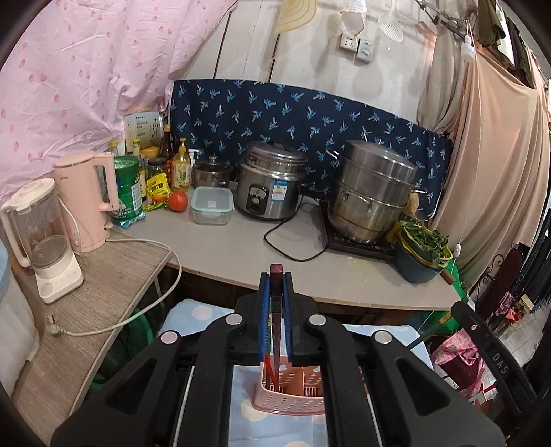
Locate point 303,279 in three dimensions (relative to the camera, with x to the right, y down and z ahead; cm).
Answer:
(7.4, 15.3, 56.3)

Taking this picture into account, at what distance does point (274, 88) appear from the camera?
79.0 cm

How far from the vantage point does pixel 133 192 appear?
1.788 ft

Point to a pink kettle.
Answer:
(88, 199)

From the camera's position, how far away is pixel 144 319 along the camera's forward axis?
51.8cm

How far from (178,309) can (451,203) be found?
1212 mm

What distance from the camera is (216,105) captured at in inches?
33.64

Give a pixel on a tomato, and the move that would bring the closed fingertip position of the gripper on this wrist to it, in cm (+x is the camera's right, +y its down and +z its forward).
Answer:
(178, 201), offset (-34.9, -11.1, 56.9)

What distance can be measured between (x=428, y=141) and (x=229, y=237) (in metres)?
1.01

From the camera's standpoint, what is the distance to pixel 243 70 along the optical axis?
0.84 metres

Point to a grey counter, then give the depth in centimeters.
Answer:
[214,248], 59.9 centimeters

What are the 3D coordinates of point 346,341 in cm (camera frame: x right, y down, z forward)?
(2.4, 4.1, 6.2)

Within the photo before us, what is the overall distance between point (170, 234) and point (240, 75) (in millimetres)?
823

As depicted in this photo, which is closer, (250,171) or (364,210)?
(364,210)

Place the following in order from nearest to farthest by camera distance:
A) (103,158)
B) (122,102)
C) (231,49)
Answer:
(103,158) → (122,102) → (231,49)

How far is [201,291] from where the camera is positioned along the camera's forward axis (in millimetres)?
652

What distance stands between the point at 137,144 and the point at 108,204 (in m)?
0.31

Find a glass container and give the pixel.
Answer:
[211, 206]

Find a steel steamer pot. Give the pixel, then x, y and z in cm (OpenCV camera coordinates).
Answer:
(374, 193), at (30.2, -9.2, 60.1)

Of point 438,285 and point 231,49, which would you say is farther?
point 231,49

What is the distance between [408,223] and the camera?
66.3cm

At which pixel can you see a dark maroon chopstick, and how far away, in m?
[276,309], 0.119 m

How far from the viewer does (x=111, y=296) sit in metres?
0.33
